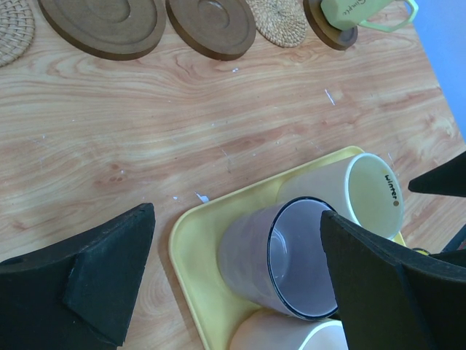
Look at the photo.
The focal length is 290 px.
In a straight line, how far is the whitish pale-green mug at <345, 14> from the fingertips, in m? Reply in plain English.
From the end effector fingertips to the whitish pale-green mug at <345, 14> it is 0.391 m.
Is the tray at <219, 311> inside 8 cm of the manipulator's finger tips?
no
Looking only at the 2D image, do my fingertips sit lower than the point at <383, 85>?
Yes.
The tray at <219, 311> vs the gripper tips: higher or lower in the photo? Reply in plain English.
The tray at <219, 311> is lower in the photo.
